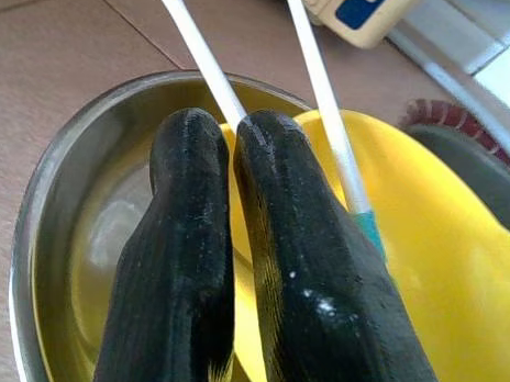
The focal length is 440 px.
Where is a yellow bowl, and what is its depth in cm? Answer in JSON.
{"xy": [476, 289], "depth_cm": 17.1}
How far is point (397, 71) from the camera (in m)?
0.335
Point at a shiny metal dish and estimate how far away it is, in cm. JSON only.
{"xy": [88, 192], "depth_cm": 15.8}
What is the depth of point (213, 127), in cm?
9.3
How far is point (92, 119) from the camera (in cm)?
16.2
